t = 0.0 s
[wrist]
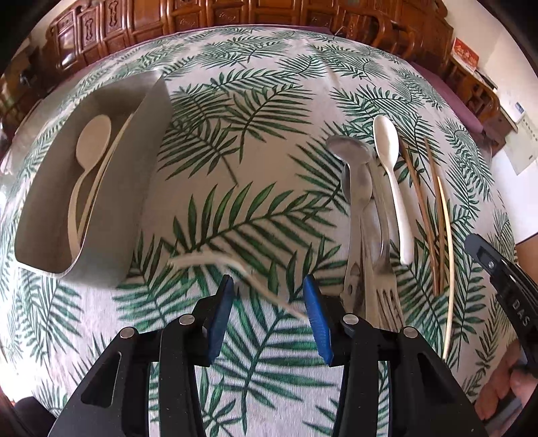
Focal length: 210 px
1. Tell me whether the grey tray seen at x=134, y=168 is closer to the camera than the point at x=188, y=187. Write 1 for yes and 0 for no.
1
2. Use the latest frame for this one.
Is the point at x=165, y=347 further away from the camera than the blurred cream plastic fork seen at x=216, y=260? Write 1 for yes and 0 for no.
0
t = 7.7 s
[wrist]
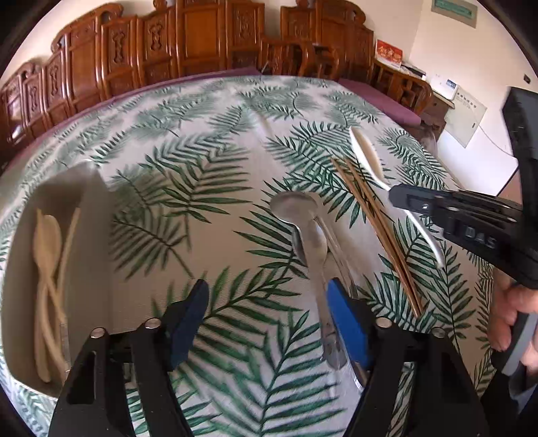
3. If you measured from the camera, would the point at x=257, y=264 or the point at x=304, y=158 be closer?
the point at x=257, y=264
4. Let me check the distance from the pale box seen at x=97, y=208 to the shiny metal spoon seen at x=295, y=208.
roughly 18.3 cm
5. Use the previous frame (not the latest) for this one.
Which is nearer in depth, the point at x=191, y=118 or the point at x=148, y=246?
the point at x=148, y=246
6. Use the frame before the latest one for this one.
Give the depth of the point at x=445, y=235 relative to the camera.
roughly 15.1 cm
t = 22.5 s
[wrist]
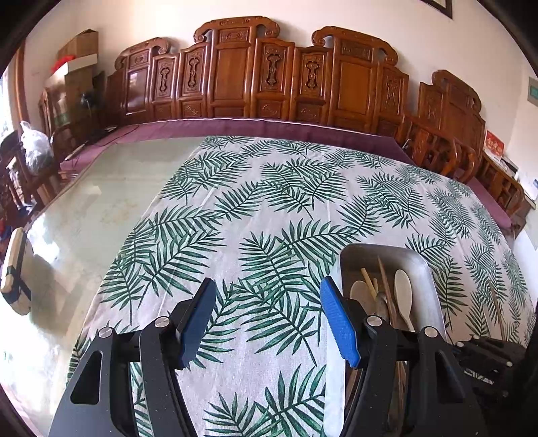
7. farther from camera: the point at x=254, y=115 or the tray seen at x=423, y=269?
the point at x=254, y=115
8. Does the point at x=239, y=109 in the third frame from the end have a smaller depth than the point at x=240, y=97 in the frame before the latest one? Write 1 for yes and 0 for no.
1
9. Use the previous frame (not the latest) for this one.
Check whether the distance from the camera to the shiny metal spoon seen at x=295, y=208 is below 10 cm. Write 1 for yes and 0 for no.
0
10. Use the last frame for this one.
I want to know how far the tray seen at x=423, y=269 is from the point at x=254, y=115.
roughly 113.5 cm
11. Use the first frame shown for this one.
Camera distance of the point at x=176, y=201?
roughly 14.7 cm
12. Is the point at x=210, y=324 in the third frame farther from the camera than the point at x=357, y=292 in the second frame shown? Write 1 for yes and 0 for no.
1
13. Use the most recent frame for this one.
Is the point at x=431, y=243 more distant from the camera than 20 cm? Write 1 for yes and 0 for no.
1
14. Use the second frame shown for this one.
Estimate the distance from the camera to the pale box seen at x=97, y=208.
roughly 13.3 cm
